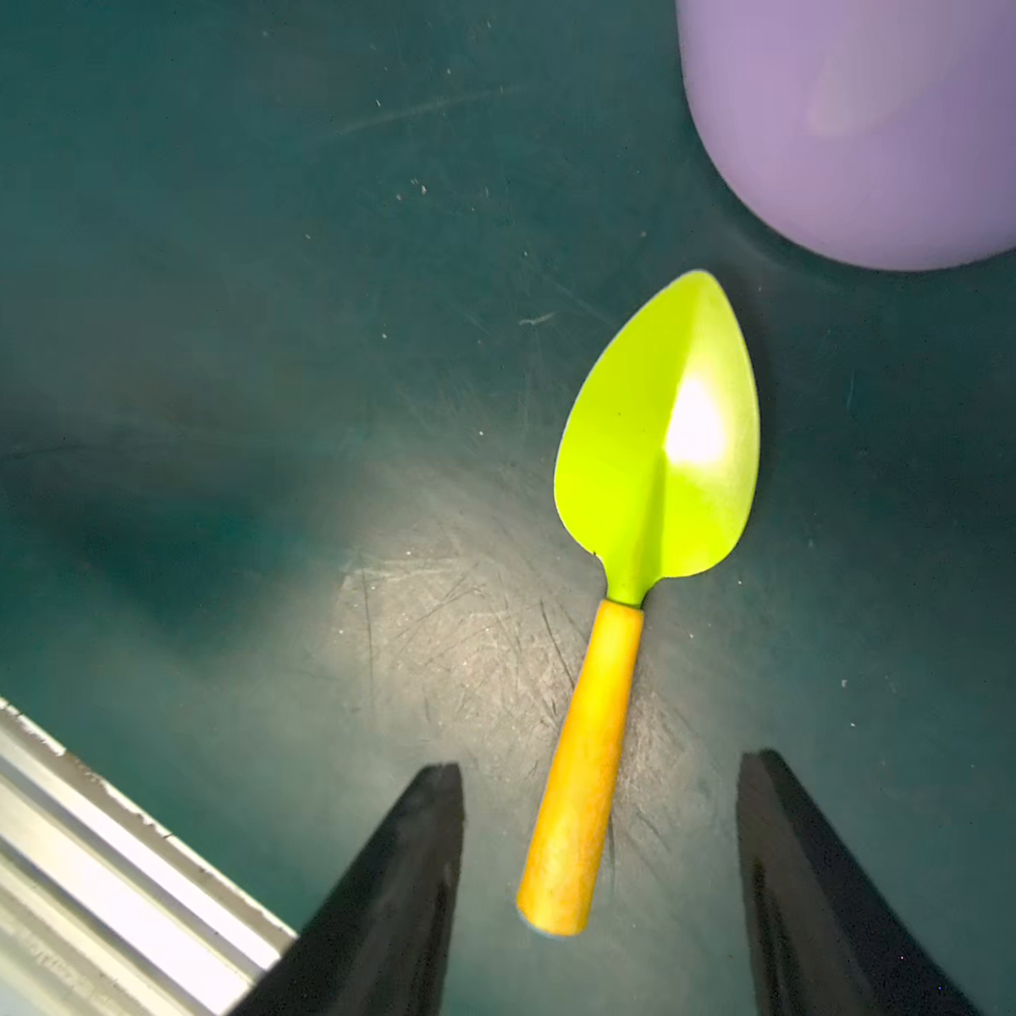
1. Could you tell me the width of the yellow handle? I need it in centimeters. No need to be exact. Just the number.
2
2. From the camera, how far is the yellow handle? I need it in centimeters. No need to be exact. Just the number.
19
3. Any idea how far the lime-green trowel at (x=659, y=442) is from the yellow handle at (x=575, y=813)? I need it in centimeters. No need to be exact. Just the number.
12
